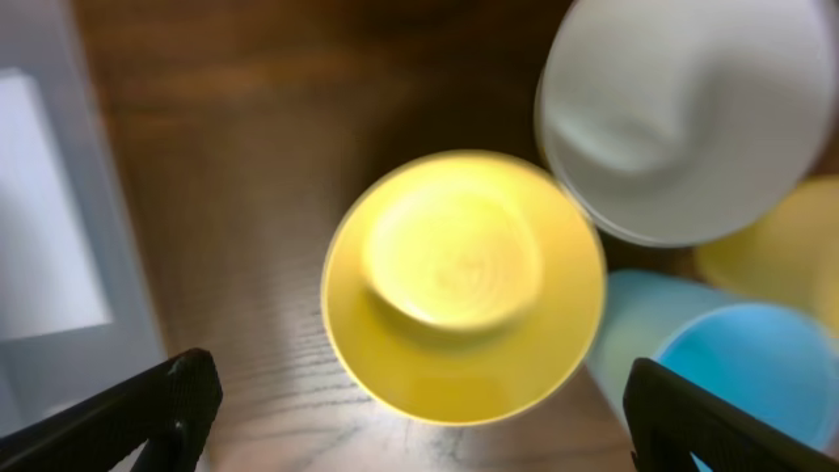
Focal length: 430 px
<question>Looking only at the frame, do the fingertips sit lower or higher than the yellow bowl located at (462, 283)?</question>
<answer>lower</answer>
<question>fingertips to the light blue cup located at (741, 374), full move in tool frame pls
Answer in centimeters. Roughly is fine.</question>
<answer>right: 15 cm / down: 7 cm / forward: 8 cm</answer>
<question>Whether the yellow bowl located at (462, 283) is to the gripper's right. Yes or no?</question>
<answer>yes</answer>
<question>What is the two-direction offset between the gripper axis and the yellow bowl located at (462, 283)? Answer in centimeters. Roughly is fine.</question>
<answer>right: 2 cm / down: 4 cm</answer>
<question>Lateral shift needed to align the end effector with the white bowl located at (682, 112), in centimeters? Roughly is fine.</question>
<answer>right: 13 cm</answer>
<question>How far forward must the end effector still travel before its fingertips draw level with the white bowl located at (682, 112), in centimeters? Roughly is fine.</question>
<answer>15 cm</answer>
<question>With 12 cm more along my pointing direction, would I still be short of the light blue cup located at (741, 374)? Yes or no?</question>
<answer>no</answer>
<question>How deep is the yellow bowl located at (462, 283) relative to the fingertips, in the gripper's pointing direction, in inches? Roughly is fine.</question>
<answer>5 in</answer>
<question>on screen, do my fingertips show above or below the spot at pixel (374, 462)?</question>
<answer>above</answer>
